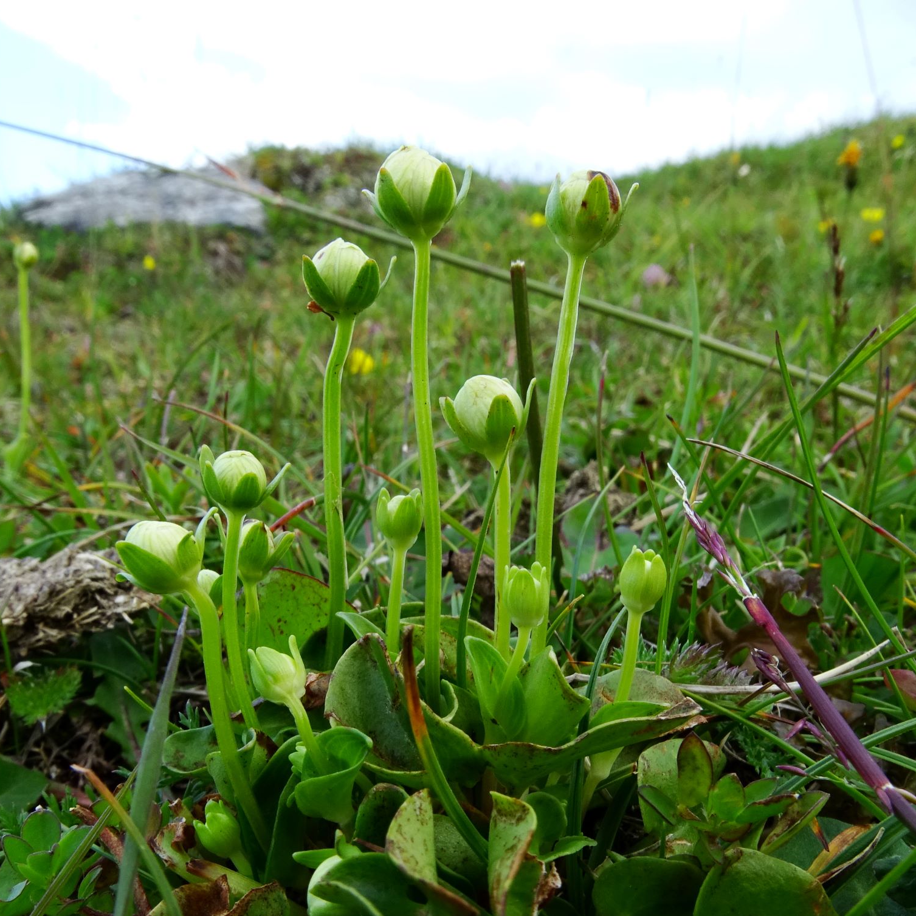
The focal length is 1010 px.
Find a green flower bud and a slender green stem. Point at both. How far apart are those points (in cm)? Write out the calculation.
Green flower bud: pixel (415, 192), depth ≈ 11.8 cm
Slender green stem: pixel (428, 455), depth ≈ 12.2 cm
Gap in the image plane ≈ 3.0 cm
Depth gap = 12.2 − 11.8 = 0.4 cm
Distance = √(gap in the image plane² + depth gap²) = √(3.0² + 0.4²) = 3.0 cm
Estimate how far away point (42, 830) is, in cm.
13.0
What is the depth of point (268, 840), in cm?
12.4
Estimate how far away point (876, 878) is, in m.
0.121
